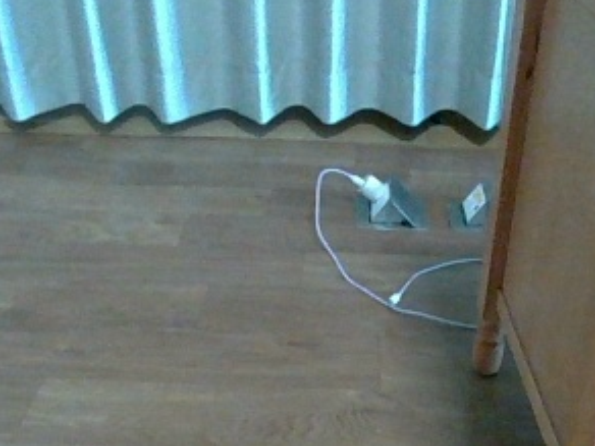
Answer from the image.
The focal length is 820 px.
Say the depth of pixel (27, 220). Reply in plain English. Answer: Pixel (27, 220) sits 4.6 feet from the camera.
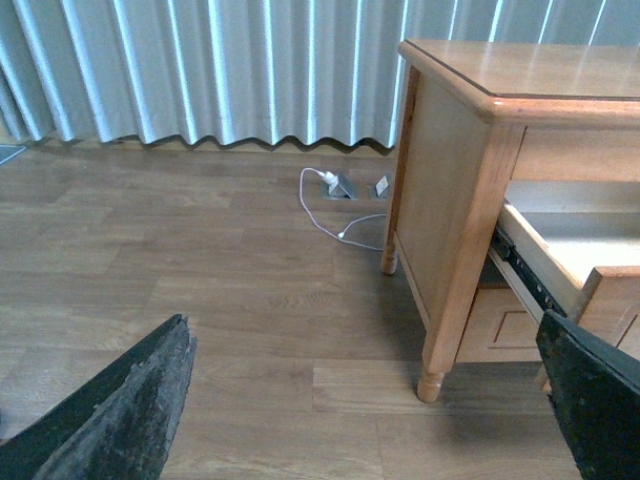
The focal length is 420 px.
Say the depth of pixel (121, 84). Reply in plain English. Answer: Pixel (121, 84) sits 5.2 feet from the camera.
